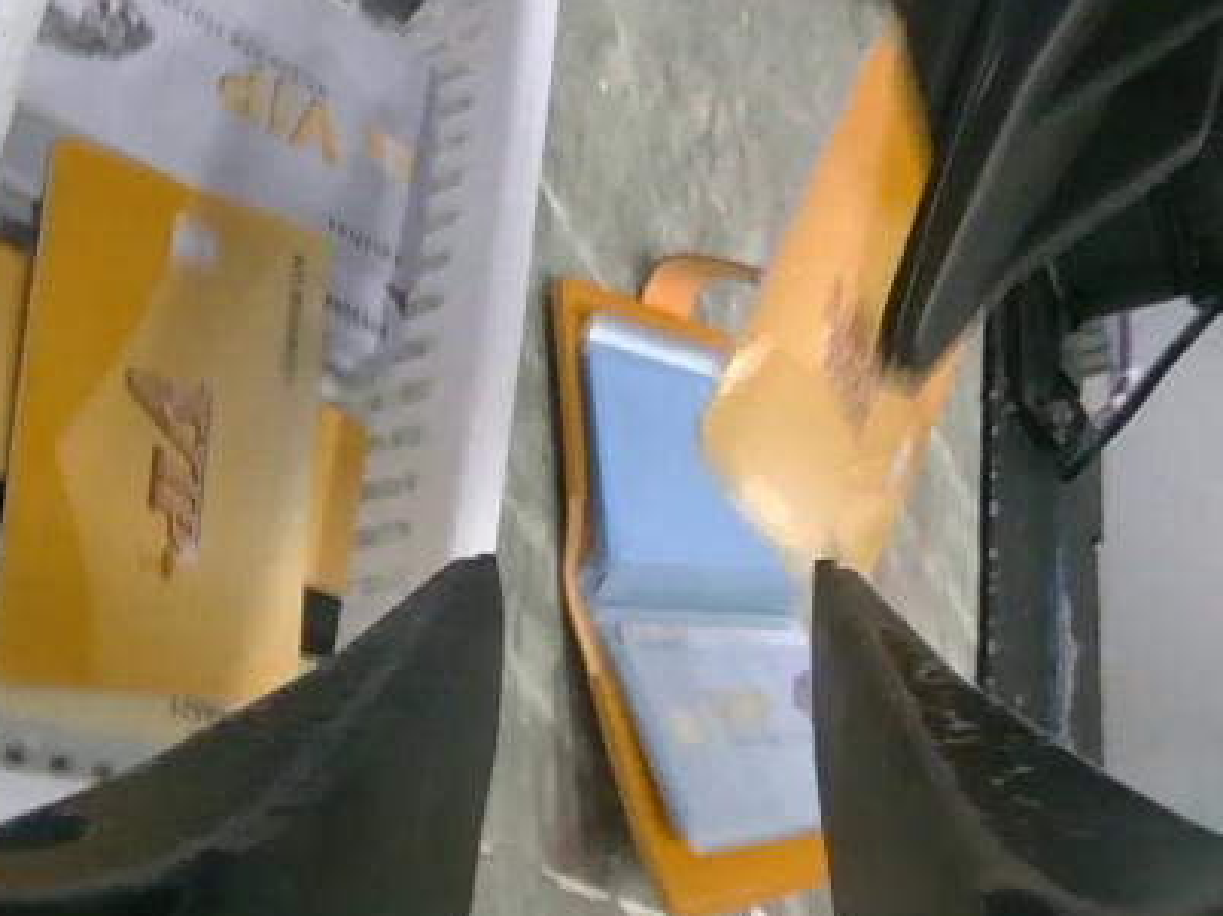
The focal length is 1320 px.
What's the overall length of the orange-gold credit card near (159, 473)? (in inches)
3.3 inches
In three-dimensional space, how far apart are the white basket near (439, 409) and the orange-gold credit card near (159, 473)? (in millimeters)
52 millimeters
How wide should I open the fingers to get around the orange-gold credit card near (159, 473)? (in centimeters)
5.3 centimeters
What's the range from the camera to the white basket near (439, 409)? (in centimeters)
24.7 centimeters
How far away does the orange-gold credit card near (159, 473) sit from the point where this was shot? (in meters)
0.215 meters
